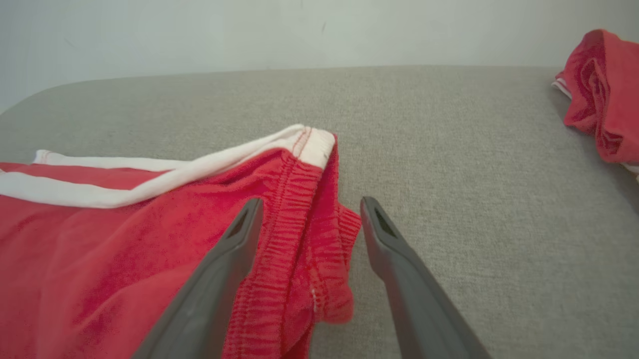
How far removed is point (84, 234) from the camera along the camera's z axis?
0.151 metres

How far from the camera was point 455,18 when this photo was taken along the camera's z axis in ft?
1.183

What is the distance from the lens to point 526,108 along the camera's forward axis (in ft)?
0.691

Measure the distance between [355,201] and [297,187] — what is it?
5.5 cm

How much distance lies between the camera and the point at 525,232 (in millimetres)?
141

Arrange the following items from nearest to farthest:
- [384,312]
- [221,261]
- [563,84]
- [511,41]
1. [221,261]
2. [384,312]
3. [563,84]
4. [511,41]

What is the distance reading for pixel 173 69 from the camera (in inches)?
19.92

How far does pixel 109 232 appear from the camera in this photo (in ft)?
0.494

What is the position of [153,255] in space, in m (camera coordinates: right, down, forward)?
(-0.098, 0.033, 0.138)

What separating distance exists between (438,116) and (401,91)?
56 mm

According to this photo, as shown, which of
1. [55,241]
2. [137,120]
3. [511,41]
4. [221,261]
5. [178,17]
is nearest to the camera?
[221,261]

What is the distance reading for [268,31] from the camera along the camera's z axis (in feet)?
1.386

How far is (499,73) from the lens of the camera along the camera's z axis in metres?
0.260

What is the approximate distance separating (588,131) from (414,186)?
0.151 metres

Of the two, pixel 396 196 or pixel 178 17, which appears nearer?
pixel 396 196

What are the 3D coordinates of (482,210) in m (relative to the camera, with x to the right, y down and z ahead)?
(0.103, 0.007, 0.153)

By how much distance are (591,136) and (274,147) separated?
24.5 centimetres

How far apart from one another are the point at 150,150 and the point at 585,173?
0.353 meters

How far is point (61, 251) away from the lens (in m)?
0.144

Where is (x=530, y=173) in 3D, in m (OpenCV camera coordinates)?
(0.147, -0.018, 0.166)

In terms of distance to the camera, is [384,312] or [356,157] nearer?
[384,312]

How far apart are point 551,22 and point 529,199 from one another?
15.08 inches

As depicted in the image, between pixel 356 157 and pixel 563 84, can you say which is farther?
pixel 563 84
